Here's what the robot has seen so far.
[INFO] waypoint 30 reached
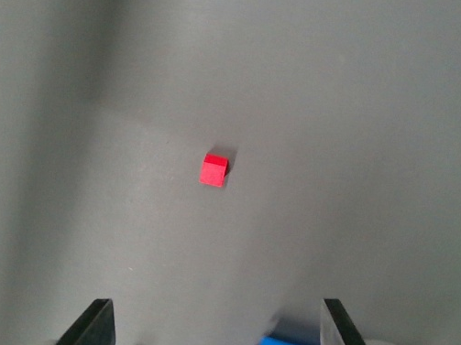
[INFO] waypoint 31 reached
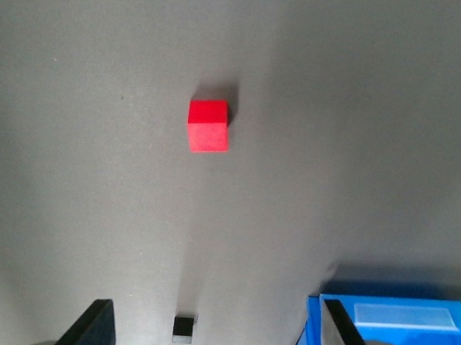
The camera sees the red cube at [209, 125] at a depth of 12.5 inches.
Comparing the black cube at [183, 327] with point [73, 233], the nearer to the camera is point [73, 233].
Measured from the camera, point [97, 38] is 12.1 inches away.
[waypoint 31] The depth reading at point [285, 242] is 19.2 inches.
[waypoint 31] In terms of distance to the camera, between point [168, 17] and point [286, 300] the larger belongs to point [286, 300].
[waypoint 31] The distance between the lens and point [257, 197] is 17.0 inches.
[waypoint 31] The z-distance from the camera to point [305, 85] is 13.2 inches.
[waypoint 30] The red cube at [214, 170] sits 21.3 inches from the camera.
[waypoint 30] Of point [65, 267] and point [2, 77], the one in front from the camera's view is point [2, 77].
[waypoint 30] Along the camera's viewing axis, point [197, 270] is 25.2 inches out.
